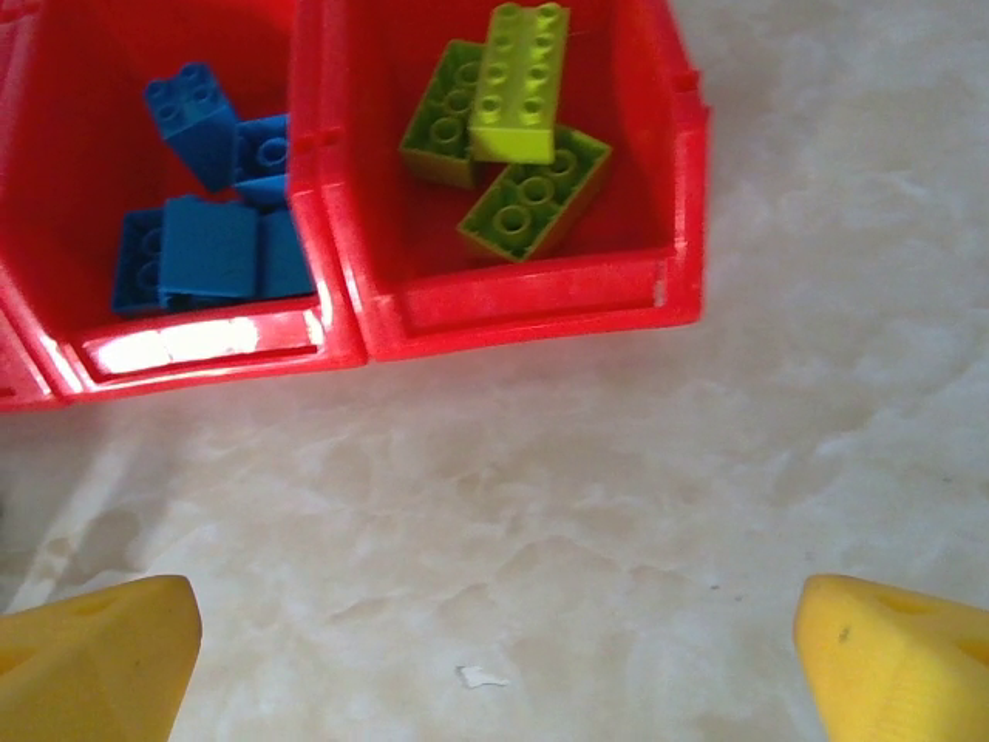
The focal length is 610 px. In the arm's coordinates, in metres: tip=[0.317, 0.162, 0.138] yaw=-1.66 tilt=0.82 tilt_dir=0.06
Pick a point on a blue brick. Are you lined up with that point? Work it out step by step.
Blue brick: pixel (207, 238)
Going straight down, the gripper lands at: (553, 606)
Gap right in the picture ~ -0.120 m
Gap up in the picture ~ 0.127 m
Picture right, in the arm's axes = (cos(yaw), sin(yaw)) = (cos(-1.66), sin(-1.66)) = (-0.089, -0.996)
Picture up, in the arm's axes = (-sin(yaw), cos(yaw)) = (0.996, -0.089)
Move = gap right * picture right + gap up * picture up = -0.120 * (-0.089, -0.996) + 0.127 * (0.996, -0.089) = (0.137, 0.108) m
Goal = tip + move = (0.317, 0.162) + (0.137, 0.108) = (0.454, 0.270) m
Length of the move = sqrt(0.137**2 + 0.108**2) = 0.174 m
Lined up (within 0.02 m)? 0.174 >= 0.02, so no
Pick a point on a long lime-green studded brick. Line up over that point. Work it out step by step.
Long lime-green studded brick: pixel (435, 147)
Going straight down, the gripper lands at: (553, 606)
Gap right in the picture ~ -0.043 m
Gap up in the picture ~ 0.185 m
Picture right, in the arm's axes = (cos(yaw), sin(yaw)) = (cos(-1.66), sin(-1.66)) = (-0.089, -0.996)
Picture up, in the arm's axes = (-sin(yaw), cos(yaw)) = (0.996, -0.089)
Move = gap right * picture right + gap up * picture up = -0.043 * (-0.089, -0.996) + 0.185 * (0.996, -0.089) = (0.188, 0.026) m
Goal = tip + move = (0.317, 0.162) + (0.188, 0.026) = (0.505, 0.188) m
Length of the move = sqrt(0.188**2 + 0.026**2) = 0.190 m
Lined up before moving (within 0.02 m)? 0.190 >= 0.02, so no
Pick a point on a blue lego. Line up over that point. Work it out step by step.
Blue lego: pixel (193, 115)
Going straight down, the gripper lands at: (553, 606)
Gap right in the picture ~ -0.143 m
Gap up in the picture ~ 0.195 m
Picture right, in the arm's axes = (cos(yaw), sin(yaw)) = (cos(-1.66), sin(-1.66)) = (-0.089, -0.996)
Picture up, in the arm's axes = (-sin(yaw), cos(yaw)) = (0.996, -0.089)
Move = gap right * picture right + gap up * picture up = -0.143 * (-0.089, -0.996) + 0.195 * (0.996, -0.089) = (0.207, 0.125) m
Goal = tip + move = (0.317, 0.162) + (0.207, 0.125) = (0.524, 0.287) m
Length of the move = sqrt(0.207**2 + 0.125**2) = 0.242 m
Lined up before moving (within 0.02 m)? 0.242 >= 0.02, so no
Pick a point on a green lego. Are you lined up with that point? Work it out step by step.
Green lego: pixel (513, 119)
Going straight down, the gripper lands at: (553, 606)
Gap right in the picture ~ -0.005 m
Gap up in the picture ~ 0.171 m
Picture right, in the arm's axes = (cos(yaw), sin(yaw)) = (cos(-1.66), sin(-1.66)) = (-0.089, -0.996)
Picture up, in the arm's axes = (-sin(yaw), cos(yaw)) = (0.996, -0.089)
Move = gap right * picture right + gap up * picture up = -0.005 * (-0.089, -0.996) + 0.171 * (0.996, -0.089) = (0.171, -0.010) m
Goal = tip + move = (0.317, 0.162) + (0.171, -0.010) = (0.488, 0.152) m
Length of the move = sqrt(0.171**2 + (-0.010)**2) = 0.171 m
Lined up (within 0.02 m)? 0.171 >= 0.02, so no
